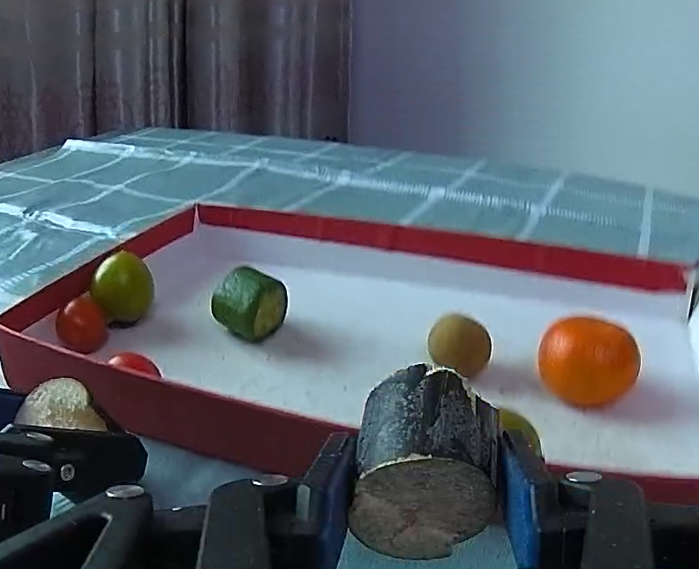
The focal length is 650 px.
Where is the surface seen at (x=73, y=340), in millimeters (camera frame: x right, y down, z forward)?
(-134, 26, 299)

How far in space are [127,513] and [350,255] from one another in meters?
0.315

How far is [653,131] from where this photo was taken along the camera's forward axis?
105.1cm

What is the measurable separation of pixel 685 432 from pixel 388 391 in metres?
0.178

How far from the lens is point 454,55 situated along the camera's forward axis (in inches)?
50.11

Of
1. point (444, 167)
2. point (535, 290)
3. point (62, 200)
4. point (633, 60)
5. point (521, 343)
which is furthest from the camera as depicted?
point (633, 60)

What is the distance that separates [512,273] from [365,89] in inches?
45.64

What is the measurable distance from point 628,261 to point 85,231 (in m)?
0.377

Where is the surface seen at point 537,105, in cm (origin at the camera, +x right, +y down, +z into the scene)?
(35.2, -34.2, 118.8)

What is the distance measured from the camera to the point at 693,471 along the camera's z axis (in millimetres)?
224

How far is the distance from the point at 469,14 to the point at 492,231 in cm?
89.5

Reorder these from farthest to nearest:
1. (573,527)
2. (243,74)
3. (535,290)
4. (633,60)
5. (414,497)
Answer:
(243,74)
(633,60)
(535,290)
(414,497)
(573,527)

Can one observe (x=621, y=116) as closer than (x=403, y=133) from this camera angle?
Yes

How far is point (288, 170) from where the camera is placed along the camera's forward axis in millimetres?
623

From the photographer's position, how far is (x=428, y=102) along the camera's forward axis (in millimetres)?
1344

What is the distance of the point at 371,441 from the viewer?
12.8 centimetres

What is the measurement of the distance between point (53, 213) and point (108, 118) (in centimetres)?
58.3

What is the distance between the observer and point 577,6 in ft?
3.519

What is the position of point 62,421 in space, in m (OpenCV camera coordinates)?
(-0.091, 0.042, 0.191)

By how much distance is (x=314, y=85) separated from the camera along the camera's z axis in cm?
141.4

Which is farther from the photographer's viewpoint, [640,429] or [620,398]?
[620,398]

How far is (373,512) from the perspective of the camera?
122 mm
